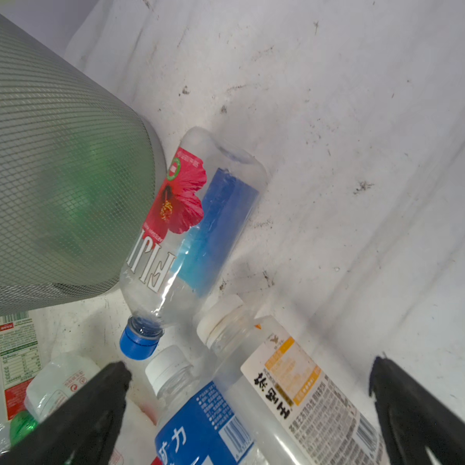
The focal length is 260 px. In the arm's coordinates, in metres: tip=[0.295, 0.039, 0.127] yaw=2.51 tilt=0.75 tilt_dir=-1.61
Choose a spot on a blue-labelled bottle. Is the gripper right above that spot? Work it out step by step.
Blue-labelled bottle: at (213, 186)
Spot straight below the gripper: (318, 321)
Gap right in the picture: about -0.054 m
Gap up in the picture: about 0.087 m
Picture right, in the arm's axes = (cos(yaw), sin(yaw)) = (cos(2.51), sin(2.51)) = (-0.807, 0.590)
Picture up, in the arm's axes = (-sin(yaw), cos(yaw)) = (-0.590, -0.807)
Move = gap right * picture right + gap up * picture up = -0.054 * (-0.807, 0.590) + 0.087 * (-0.590, -0.807) = (-0.008, -0.102) m
New position = tip + move = (0.295, 0.039) + (-0.008, -0.102) = (0.287, -0.063) m
Distance to move = sqrt((-0.008)^2 + (-0.102)^2) = 0.102 m
Lined up (within 0.02 m)? 0.102 >= 0.02, so no
